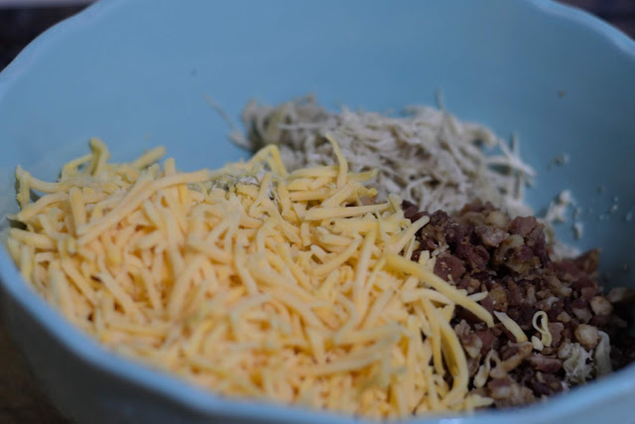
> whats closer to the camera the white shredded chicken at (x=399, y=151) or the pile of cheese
pile of cheese
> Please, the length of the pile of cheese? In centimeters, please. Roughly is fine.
14
